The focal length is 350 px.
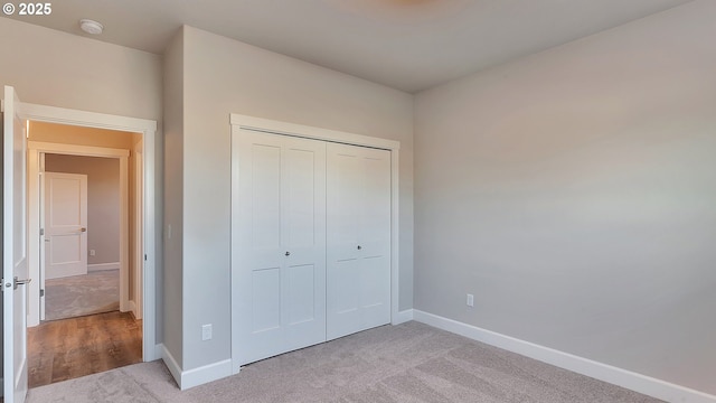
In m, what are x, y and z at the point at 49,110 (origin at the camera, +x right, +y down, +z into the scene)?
(-2.32, -0.69, 2.62)

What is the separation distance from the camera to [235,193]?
2834 millimetres

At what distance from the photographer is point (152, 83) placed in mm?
3084

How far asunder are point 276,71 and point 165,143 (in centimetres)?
117

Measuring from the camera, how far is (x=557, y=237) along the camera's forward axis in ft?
9.62

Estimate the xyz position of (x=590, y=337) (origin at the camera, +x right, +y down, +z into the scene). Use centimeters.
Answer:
(182, 106, 273)

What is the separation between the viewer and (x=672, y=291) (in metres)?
2.36

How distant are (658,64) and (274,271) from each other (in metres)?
3.31

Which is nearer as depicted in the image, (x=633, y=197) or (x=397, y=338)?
(x=633, y=197)

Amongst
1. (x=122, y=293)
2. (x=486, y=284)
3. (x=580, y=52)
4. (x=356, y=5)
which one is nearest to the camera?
(x=356, y=5)

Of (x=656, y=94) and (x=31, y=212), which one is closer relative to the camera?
(x=656, y=94)

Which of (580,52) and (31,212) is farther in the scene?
(31,212)

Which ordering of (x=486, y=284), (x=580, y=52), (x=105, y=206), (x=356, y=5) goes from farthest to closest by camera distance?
(x=105, y=206) > (x=486, y=284) > (x=580, y=52) > (x=356, y=5)

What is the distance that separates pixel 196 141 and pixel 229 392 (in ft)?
6.11

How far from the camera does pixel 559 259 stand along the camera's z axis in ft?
9.58

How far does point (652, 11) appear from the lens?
2.40 metres

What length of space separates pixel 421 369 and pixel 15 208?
301cm

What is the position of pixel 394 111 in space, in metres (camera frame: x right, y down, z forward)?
(0.42, -1.04, 4.00)

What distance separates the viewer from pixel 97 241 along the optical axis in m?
7.37

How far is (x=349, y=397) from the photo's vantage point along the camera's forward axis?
244cm

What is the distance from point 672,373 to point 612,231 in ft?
3.28

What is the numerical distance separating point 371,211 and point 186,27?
7.71 feet

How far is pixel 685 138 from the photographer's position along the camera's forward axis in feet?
7.64
